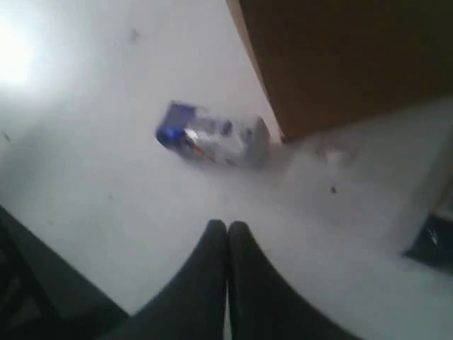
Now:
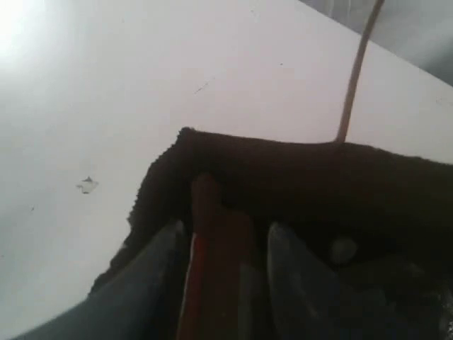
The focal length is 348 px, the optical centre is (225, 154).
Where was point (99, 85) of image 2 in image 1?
out of view
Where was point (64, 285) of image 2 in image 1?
[128, 92]
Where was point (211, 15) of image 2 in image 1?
out of view
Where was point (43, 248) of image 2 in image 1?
[101, 77]
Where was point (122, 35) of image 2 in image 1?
out of view
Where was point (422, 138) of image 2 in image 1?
out of view
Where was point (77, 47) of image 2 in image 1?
out of view
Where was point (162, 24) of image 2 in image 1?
out of view
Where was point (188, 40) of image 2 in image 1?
out of view
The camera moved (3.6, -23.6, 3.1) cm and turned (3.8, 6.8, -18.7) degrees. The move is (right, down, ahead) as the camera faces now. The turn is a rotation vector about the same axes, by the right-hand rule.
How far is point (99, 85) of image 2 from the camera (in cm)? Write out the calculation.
Same point in image 1: out of view, so can't triangulate
Depth ≈ 53.7 cm
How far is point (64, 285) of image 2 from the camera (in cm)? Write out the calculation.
Same point in image 1: (128, 92)
Lens distortion: small
Corrected for the turn = (128, 92) rotated by (-3.8, -6.8, 18.7) degrees = (106, 78)
Shift in y = 78 − 285 = -207 px
Pixels from centre = 78 − 154 = -76 px
Depth = (focal length × move down − pixels from centre × move ahead) ÷ shift = (348 × (-23.6) − (-76) × 3.1) ÷ (-207) = (-8212.8 − (-235.6)) ÷ (-207) = -7977.2 ÷ (-207) = 38.5 cm
